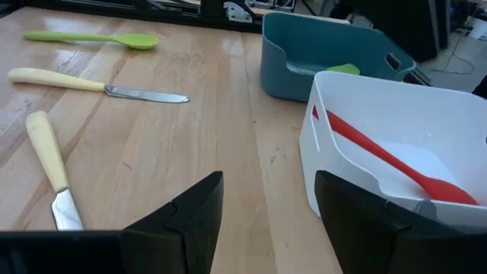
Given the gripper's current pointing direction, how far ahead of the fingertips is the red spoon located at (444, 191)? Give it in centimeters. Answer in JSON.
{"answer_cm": 11.3}
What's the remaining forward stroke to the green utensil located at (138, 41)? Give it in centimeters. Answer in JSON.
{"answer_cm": 33.6}
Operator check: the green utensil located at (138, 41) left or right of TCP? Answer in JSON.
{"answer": "left"}
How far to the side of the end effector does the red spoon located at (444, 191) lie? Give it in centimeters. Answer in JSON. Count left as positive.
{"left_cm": -18.8}
